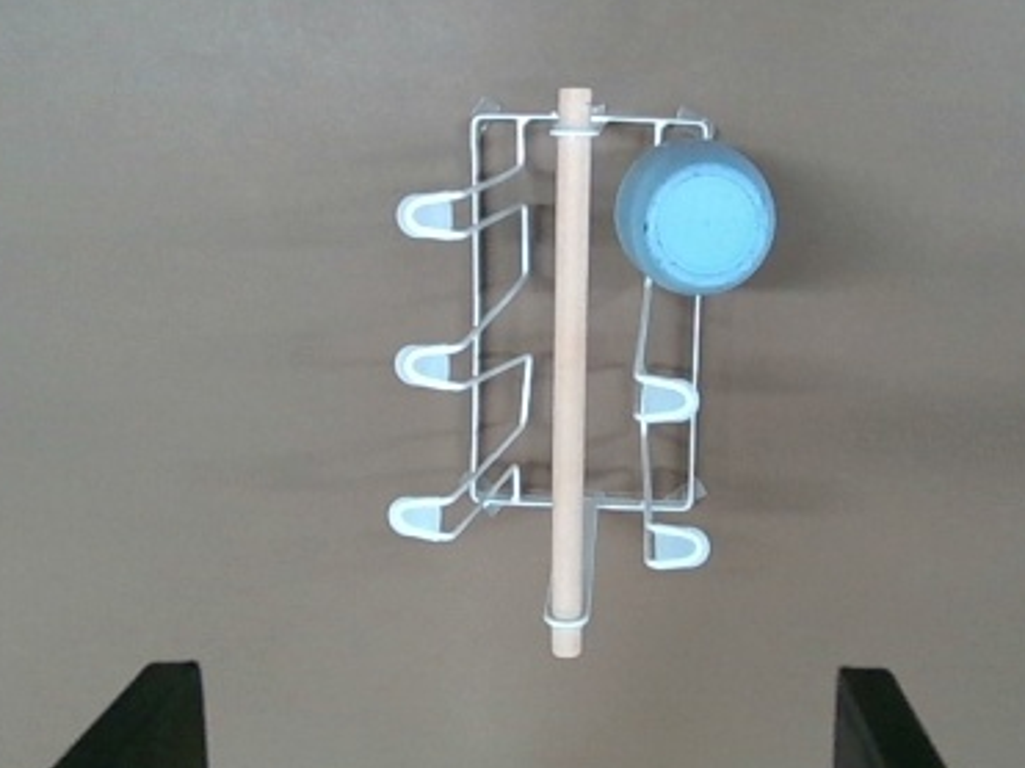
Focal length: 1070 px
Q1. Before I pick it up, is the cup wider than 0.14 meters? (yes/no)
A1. no

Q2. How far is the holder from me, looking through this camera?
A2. The holder appears at a camera distance of 0.455 meters.

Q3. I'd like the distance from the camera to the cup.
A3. The camera is separated from the cup by 0.449 meters.

